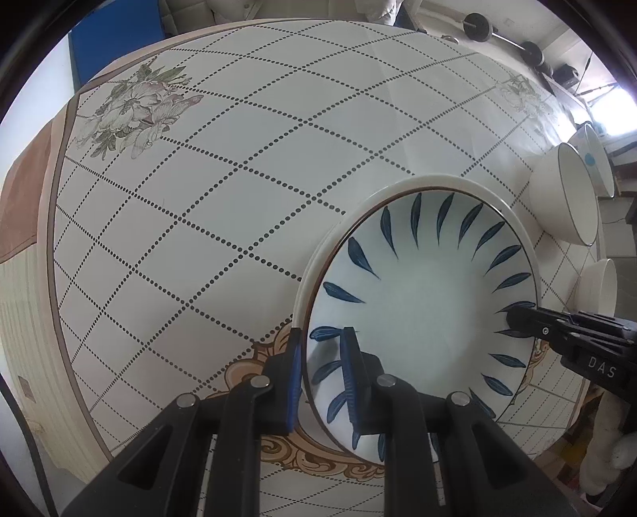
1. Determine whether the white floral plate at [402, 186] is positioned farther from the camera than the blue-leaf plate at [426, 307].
No.
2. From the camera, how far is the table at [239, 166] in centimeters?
16.3 cm.
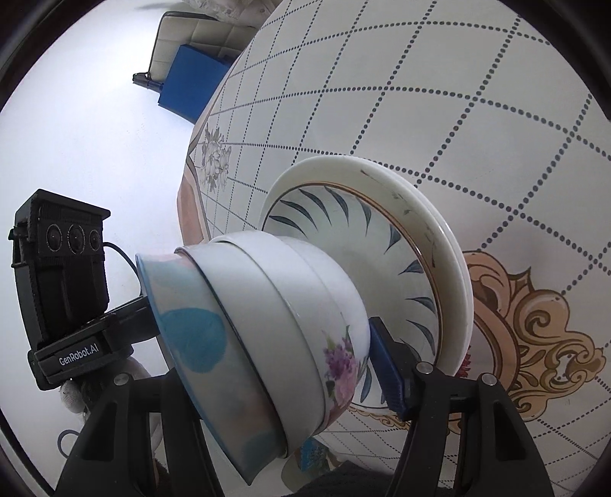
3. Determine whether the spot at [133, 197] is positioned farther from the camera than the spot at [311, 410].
Yes.
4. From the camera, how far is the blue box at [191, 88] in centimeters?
64.8 cm.
